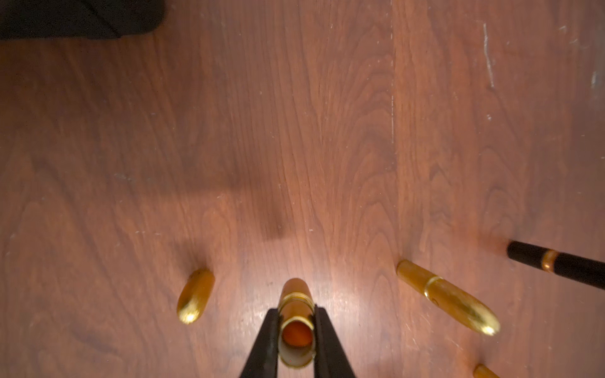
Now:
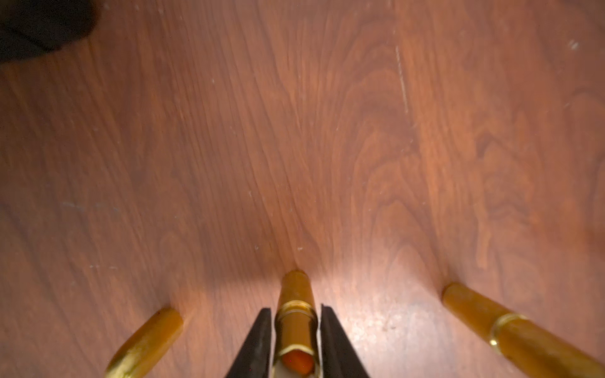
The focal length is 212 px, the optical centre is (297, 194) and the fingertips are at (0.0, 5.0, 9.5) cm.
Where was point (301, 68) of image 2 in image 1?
[328, 97]
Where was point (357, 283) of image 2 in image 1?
[346, 257]
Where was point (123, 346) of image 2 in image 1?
[182, 293]
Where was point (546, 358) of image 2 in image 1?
[451, 296]
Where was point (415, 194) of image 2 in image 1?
[390, 199]
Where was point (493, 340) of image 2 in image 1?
[425, 292]
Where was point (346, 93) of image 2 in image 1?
[356, 121]
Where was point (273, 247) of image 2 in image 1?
[292, 227]
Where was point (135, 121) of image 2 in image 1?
[190, 112]
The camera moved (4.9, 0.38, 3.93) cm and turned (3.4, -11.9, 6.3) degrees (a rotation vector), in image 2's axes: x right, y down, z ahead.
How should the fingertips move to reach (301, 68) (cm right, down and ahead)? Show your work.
Same point in image 1: (328, 97)
Lens distortion: small
With the camera's turn undone = (328, 97) rotated by (-3.4, 11.9, -6.3) degrees = (363, 102)
Parallax in x = 363 - 301 = 62 px
Pixels from centre = 363 - 297 = 66 px
Depth = (focal length × move right - pixels from centre × move ahead) / parallax = (212 × 4.9 - 66 × 3.93) / 62 = (1038.8 - 259.38) / 62 = 779.42 / 62 = 12.6 cm
Right of the camera ≈ 0.2 cm
Down from the camera ≈ -7.0 cm
From the fingertips = (right, down, depth) - fingertips = (0.2, -7.0, 12.6) - (0.0, 5.0, 9.5) = (0.2, -12.0, 3.1) cm
If I closed now, would that point be between the fingertips? no
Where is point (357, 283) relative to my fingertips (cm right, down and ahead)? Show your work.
Same point in image 1: (346, 257)
Lens distortion: small
With the camera's turn undone = (346, 257) rotated by (-3.4, 11.9, -6.3) degrees = (405, 268)
Parallax in x = 405 - 357 = 48 px
Pixels from centre = 405 - 297 = 108 px
Depth = (focal length × move right - pixels from centre × move ahead) / parallax = (212 × 4.9 - 108 × 3.93) / 48 = (1038.8 - 424.44) / 48 = 614.36 / 48 = 12.8 cm
Right of the camera ≈ 3.6 cm
Down from the camera ≈ 5.0 cm
From the fingertips = (right, down, depth) - fingertips = (3.6, 5.0, 12.8) - (0.0, 5.0, 9.5) = (3.6, 0.0, 3.3) cm
If I closed now, would that point be between the fingertips? no
